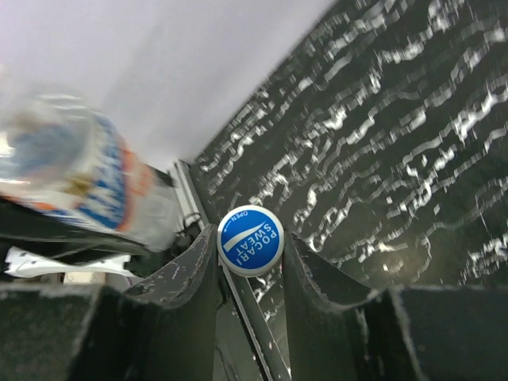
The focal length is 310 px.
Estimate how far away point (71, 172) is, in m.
0.160
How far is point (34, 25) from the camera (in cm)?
51.6
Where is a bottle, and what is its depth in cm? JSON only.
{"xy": [69, 168], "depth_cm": 15.8}
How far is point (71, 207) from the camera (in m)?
0.178
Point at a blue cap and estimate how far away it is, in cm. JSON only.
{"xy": [251, 232], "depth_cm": 12.9}
